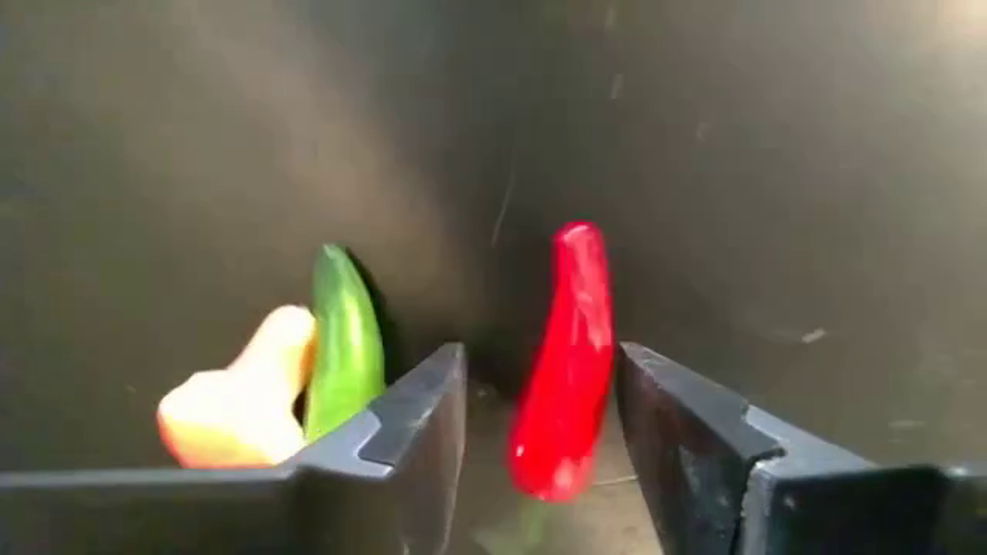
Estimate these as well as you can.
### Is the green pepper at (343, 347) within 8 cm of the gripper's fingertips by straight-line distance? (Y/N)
Y

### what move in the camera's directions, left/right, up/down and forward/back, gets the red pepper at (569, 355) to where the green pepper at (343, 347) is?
left 4.7 cm; up 0.1 cm; forward 0.3 cm

